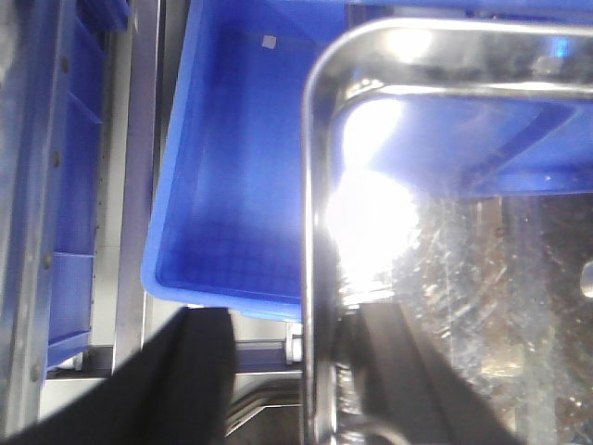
the spot at pixel x=483, y=266 camera range - 6.4 inches
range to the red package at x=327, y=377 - red package not visible
range the spot at pixel x=567, y=398 to the spot at pixel x=309, y=112 - 5.6 inches
tray position in the image - x=232, y=166
